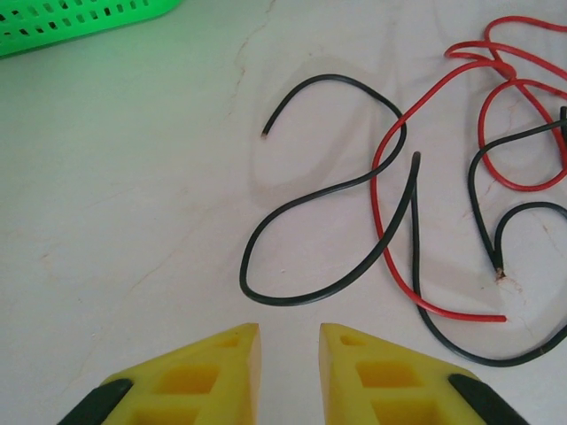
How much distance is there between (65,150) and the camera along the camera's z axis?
182mm

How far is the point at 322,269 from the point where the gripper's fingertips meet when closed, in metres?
0.076

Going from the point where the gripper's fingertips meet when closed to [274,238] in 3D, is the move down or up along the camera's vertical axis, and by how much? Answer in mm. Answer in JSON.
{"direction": "up", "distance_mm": 22}

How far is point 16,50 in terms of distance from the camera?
19.4 cm

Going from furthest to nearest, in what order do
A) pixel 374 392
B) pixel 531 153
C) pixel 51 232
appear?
pixel 531 153
pixel 51 232
pixel 374 392

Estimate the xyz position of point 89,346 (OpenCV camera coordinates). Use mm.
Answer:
(-85, 59, 150)

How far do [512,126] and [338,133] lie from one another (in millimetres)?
105

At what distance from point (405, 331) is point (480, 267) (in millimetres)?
52

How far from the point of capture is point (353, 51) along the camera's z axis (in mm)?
217

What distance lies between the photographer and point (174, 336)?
154mm

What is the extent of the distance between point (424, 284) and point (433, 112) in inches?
4.03

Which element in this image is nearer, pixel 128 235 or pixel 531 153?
pixel 128 235

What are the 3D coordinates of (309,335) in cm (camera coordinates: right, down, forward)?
(1.2, 5.5, 15.7)

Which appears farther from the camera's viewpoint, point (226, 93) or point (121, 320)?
point (226, 93)

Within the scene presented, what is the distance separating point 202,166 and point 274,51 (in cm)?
8.8

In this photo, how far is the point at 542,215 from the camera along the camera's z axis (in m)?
0.185

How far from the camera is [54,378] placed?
14.5 centimetres

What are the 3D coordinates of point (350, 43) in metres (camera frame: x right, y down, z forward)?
(0.042, -0.107, 0.219)

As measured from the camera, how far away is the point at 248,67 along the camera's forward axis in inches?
8.19

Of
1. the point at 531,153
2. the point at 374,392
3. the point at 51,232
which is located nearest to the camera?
the point at 374,392

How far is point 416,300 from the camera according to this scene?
160 millimetres

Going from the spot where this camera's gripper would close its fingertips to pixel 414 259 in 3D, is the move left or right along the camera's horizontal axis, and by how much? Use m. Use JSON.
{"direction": "right", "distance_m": 0.062}

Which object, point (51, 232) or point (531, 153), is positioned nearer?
point (51, 232)

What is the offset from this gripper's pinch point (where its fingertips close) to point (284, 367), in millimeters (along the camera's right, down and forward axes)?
(-1, 33, 58)

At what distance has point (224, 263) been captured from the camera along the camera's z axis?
0.545 feet
